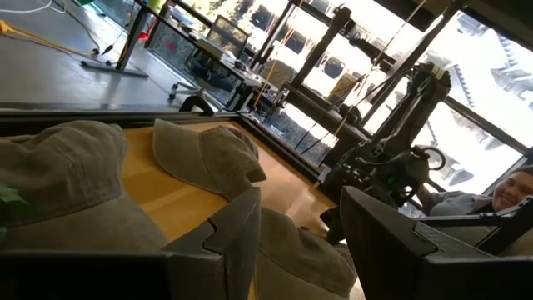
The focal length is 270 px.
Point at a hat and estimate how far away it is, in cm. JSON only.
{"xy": [208, 157], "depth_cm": 44.5}
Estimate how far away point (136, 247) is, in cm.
23.0
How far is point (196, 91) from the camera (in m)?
3.616
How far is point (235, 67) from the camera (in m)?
2.228
